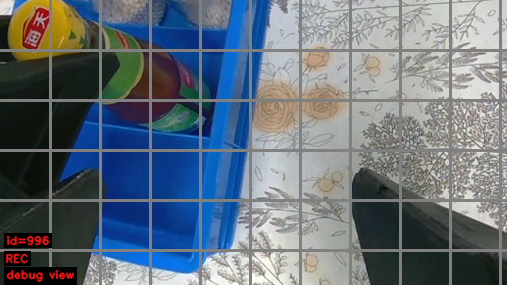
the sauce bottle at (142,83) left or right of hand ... left
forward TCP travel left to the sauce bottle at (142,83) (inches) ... 4
